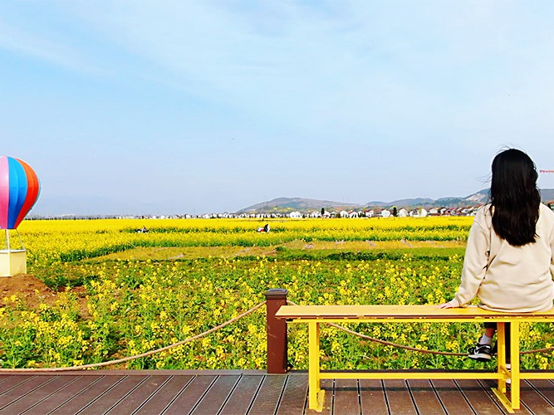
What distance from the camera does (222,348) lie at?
603 cm

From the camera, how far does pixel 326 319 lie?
155 inches

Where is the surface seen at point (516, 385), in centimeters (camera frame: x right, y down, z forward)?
(178, 133, 382)

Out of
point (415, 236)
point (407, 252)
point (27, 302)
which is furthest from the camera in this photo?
point (415, 236)

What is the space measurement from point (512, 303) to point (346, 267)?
1040cm

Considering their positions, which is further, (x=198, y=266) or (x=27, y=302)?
(x=198, y=266)

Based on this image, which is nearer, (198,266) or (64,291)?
(64,291)

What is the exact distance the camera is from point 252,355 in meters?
5.83

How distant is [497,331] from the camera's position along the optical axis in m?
4.14

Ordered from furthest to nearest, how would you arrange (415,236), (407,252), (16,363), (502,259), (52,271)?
(415,236), (407,252), (52,271), (16,363), (502,259)

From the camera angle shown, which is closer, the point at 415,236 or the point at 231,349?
the point at 231,349

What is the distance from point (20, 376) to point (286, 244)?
64.2 feet

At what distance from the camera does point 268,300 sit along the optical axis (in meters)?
4.92

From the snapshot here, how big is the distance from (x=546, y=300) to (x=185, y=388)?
3005 mm

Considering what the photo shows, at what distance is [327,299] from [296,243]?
1535cm

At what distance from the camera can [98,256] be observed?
826 inches

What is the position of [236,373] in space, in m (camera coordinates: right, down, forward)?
(-0.38, 1.54, 4.84)

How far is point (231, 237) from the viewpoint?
25252 mm

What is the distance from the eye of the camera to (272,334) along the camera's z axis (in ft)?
15.8

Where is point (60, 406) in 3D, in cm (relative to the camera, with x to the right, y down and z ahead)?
(-172, 158, 421)

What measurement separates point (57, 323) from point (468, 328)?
5218 mm

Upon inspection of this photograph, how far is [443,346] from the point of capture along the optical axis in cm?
610

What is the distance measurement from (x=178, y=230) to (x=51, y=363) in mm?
29253
